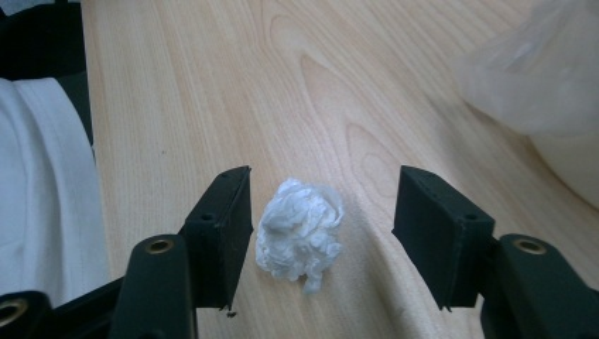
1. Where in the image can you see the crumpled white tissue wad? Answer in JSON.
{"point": [300, 229]}
